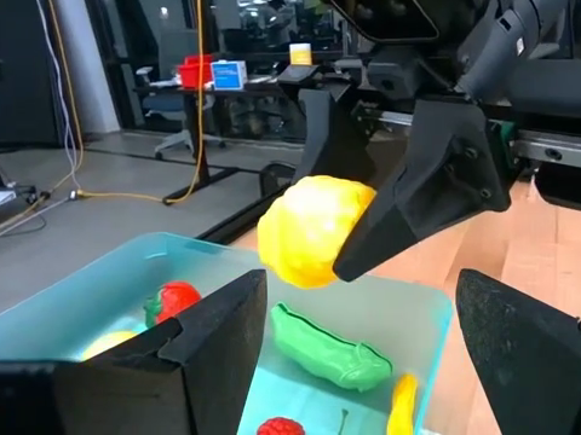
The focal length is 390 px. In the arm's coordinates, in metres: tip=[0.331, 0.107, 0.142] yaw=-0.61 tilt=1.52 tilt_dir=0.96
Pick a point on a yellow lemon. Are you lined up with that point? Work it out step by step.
Yellow lemon: at (308, 222)
Spot straight below the gripper: below the image
Offset right in the image ≈ -0.019 m
Offset up in the image ≈ 0.055 m
Image right, in the arm's axes = (cos(yaw), sin(yaw)) = (cos(-0.61), sin(-0.61)) = (0.820, -0.573)
Image up, in the arm's axes = (-sin(yaw), cos(yaw)) = (0.573, 0.820)
Move = offset right * image right + offset up * image up = -0.019 * (0.820, -0.573) + 0.055 * (0.573, 0.820) = (0.016, 0.056) m
Target = tip + move = (0.331, 0.107) + (0.016, 0.056) = (0.347, 0.163) m
Distance to move = sqrt(0.016^2 + 0.056^2) = 0.058 m
Lined up (within 0.02 m)? 0.058 >= 0.02, so no
